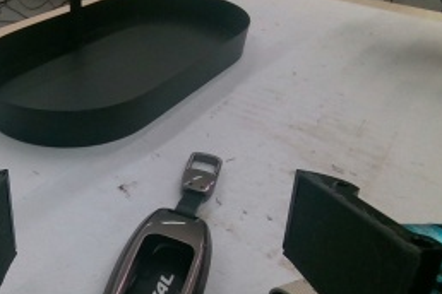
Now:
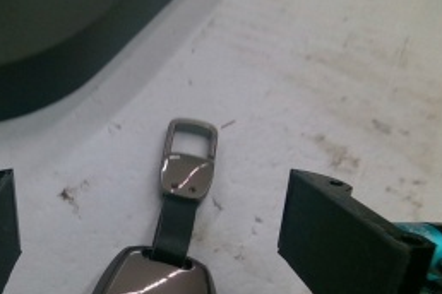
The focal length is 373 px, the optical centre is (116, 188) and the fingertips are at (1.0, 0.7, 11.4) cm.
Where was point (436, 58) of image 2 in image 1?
[383, 133]
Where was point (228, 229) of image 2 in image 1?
[224, 215]
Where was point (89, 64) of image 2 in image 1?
[143, 118]
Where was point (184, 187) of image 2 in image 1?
[196, 185]
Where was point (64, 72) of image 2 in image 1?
[126, 120]
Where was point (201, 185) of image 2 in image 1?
[207, 186]
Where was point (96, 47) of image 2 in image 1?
[148, 108]
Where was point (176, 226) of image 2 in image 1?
[189, 202]
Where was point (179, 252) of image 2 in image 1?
[190, 213]
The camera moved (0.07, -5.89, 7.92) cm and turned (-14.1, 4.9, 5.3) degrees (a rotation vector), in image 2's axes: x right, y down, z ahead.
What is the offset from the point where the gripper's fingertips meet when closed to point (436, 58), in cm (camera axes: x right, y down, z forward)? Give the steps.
Match in image 1: (383, 133)
Lens distortion: small
Without the rotation = (383, 133) rotated by (14.1, -4.9, -5.3) degrees = (345, 15)
Disparity in x = 345 - 436 = -91 px
Pixels from centre = 345 - 116 = 229 px
Depth = (focal length · move right - pixels from centre · move ahead) / disparity = (373 · 0.07 - 229 · 7.92) / (-91) = (26.11 - 1813.68) / (-91) = -1787.57 / (-91) = 19.6 cm
Right of the camera ≈ 17.0 cm
Down from the camera ≈ -6.9 cm
Offset = (right, down, depth) - fingertips = (17.0, -6.9, 19.6) - (1.0, 0.7, 11.4) = (16.0, -7.6, 8.2) cm
Between the fingers? no
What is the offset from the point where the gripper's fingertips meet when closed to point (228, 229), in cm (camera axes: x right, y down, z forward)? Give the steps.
Match in image 1: (224, 215)
Lens distortion: small
Without the rotation = (224, 215) rotated by (14.1, -4.9, -5.3) degrees = (189, 114)
Disparity in y = 114 - 229 = -115 px
Pixels from centre = 114 - 188 = -74 px
Depth = (focal length · move down - pixels from centre · move ahead) / disparity = (373 · (-5.89) - (-74) · 7.92) / (-115) = (-2196.97 - (-586.08)) / (-115) = -1610.89 / (-115) = 14.0 cm
Right of the camera = (x - centre x) · depth / focal length = (228 - 116) · 14.0 / 373 = 4.2 cm
Down from the camera = (y - centre y) · depth / focal length = (229 - 188) · 14.0 / 373 = 1.5 cm
Offset = (right, down, depth) - fingertips = (4.2, 1.5, 14.0) - (1.0, 0.7, 11.4) = (3.2, 0.8, 2.6) cm
Between the fingers? no
